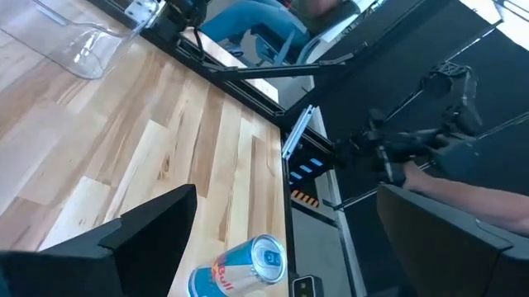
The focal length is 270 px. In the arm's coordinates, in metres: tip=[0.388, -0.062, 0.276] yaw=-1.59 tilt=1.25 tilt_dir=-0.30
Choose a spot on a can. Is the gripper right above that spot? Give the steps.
Can: pixel (249, 268)
Going straight down, the gripper lands: below the picture
Error right in the picture ~ 0.105 m
Error up in the picture ~ 0.051 m
Picture right, in the arm's axes = (cos(yaw), sin(yaw)) = (cos(-1.59), sin(-1.59)) = (-0.019, -1.000)
Picture up, in the arm's axes = (-sin(yaw), cos(yaw)) = (1.000, -0.019)
Move = error right * picture right + error up * picture up = 0.105 * (-0.019, -1.000) + 0.051 * (1.000, -0.019) = (0.049, -0.106) m
New position = tip + move = (0.388, -0.062) + (0.049, -0.106) = (0.437, -0.168) m
Length of the move = sqrt(0.049**2 + (-0.106)**2) = 0.117 m
Lined up (within 0.02 m)? 0.117 >= 0.02, so no
